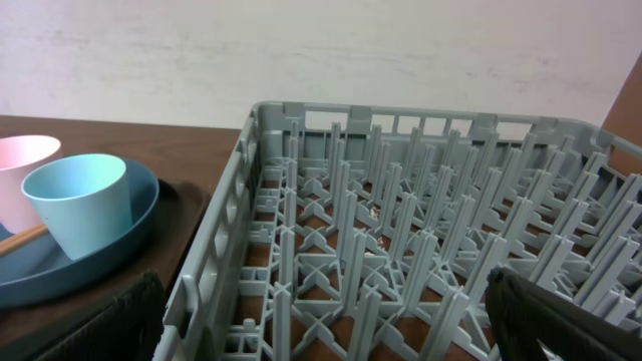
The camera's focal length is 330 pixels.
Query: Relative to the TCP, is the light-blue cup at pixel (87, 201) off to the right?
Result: Nope
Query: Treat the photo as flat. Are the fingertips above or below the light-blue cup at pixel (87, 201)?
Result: Below
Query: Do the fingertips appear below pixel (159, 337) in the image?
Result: Nope
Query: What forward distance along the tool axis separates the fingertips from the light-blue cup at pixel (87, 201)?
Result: About 15.8 centimeters
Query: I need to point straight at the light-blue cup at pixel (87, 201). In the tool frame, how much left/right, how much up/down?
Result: 18.8 centimeters to the left, then 5.4 centimeters down
